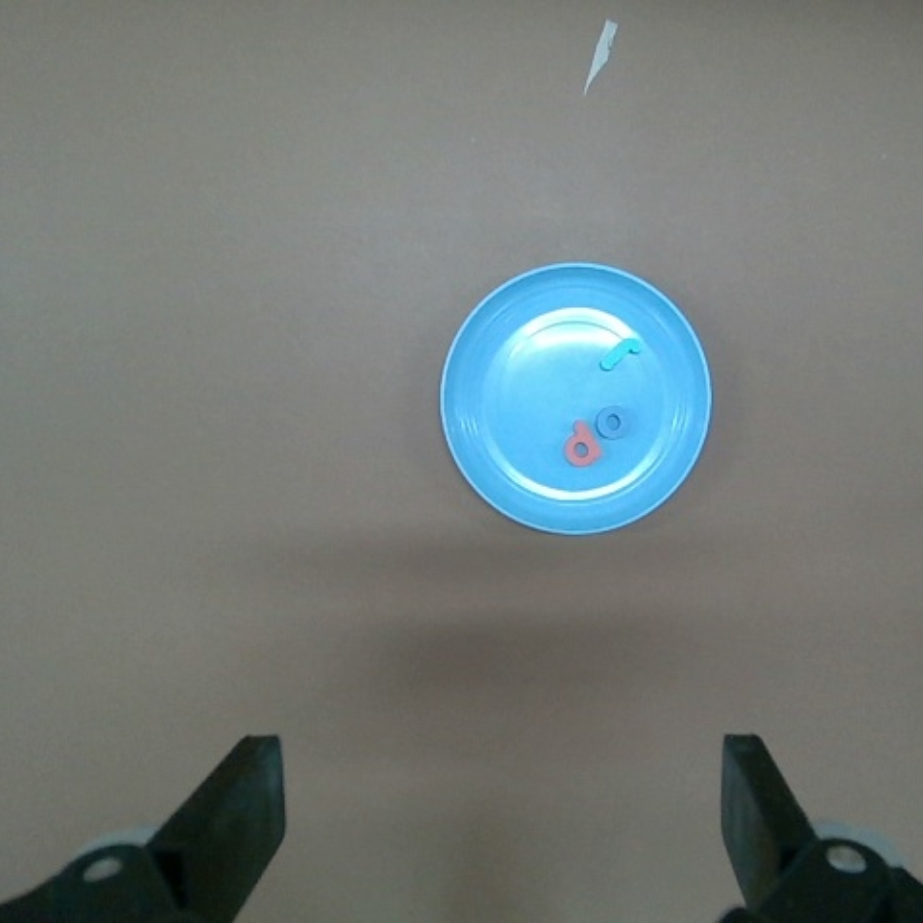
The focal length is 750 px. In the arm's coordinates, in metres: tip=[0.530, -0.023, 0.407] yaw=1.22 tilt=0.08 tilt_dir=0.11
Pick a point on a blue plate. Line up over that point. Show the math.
Blue plate: pixel (508, 404)
Going straight down, the gripper lands at: (518, 465)
Error right in the picture ≈ -0.006 m
Error up in the picture ≈ 0.047 m
Picture right, in the arm's axes = (cos(yaw), sin(yaw)) = (cos(1.22), sin(1.22)) = (0.344, 0.939)
Picture up, in the arm's axes = (-sin(yaw), cos(yaw)) = (-0.939, 0.344)
Move = error right × picture right + error up × picture up = -0.006 × (0.344, 0.939) + 0.047 × (-0.939, 0.344) = (-0.046, 0.011) m
Goal = tip + move = (0.530, -0.023) + (-0.046, 0.011) = (0.484, -0.012) m
Distance to move = √((-0.046)² + 0.011²) = 0.047 m
Lined up already (within 0.02 m)? 0.047 ≥ 0.02, so no
